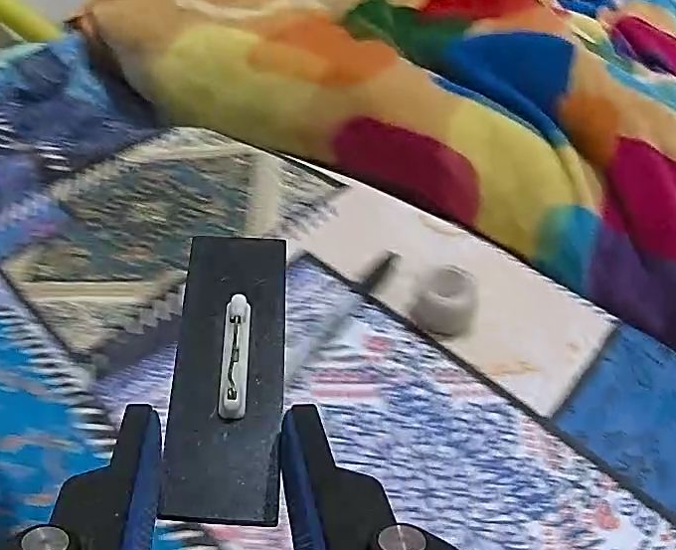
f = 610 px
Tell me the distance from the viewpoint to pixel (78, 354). 33.7 centimetres
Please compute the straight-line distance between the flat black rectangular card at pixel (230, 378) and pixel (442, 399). 22.3 centimetres
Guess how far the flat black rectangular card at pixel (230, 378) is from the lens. 12.6 centimetres
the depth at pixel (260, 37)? 57.5 centimetres
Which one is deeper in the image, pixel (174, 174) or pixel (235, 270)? pixel (174, 174)
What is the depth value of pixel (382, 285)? 39.0 centimetres
